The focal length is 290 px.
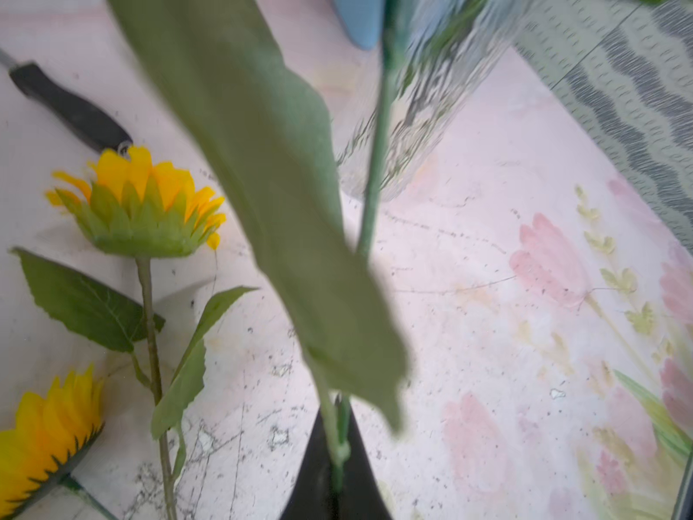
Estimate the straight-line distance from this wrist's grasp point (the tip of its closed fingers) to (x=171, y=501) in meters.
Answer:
0.137

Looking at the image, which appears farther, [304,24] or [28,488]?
[304,24]

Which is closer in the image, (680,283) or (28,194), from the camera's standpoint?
(28,194)

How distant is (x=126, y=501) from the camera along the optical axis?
157 millimetres

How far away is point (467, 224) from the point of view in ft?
1.019

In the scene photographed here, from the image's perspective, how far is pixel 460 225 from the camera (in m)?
0.307

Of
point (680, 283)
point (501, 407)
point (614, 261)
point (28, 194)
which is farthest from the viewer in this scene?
point (680, 283)

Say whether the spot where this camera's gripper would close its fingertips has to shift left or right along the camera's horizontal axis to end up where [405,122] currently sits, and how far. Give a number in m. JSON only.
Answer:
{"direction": "right", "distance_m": 0.044}

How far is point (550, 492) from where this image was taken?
243mm

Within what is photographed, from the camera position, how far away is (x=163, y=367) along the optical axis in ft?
0.594

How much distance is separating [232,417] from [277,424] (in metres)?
0.029

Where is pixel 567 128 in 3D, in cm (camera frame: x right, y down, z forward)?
(32.9, -18.4, 44.4)

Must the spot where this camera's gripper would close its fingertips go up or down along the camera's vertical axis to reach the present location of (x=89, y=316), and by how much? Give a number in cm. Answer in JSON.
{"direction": "up", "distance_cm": 2.1}

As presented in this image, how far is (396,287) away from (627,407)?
0.261 m

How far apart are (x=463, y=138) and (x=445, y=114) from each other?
7.17 inches

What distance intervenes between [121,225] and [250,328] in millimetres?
98

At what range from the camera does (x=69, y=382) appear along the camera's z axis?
14.2cm

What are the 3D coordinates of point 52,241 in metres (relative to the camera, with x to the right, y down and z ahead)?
(-0.190, -0.011, 0.181)

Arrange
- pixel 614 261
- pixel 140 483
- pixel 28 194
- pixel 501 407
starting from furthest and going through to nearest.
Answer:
1. pixel 614 261
2. pixel 501 407
3. pixel 28 194
4. pixel 140 483

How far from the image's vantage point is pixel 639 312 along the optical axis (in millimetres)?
354

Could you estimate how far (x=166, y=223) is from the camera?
0.161 m

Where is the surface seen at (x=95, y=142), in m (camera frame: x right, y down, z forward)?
(-0.174, -0.076, 0.194)

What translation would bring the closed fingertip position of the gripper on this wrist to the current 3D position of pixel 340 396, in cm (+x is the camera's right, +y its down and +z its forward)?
(0.1, 0.4, 2.3)

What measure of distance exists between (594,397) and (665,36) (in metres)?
0.466

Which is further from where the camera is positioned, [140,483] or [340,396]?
[140,483]

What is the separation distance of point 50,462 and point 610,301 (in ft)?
1.590

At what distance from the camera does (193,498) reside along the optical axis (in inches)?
6.56
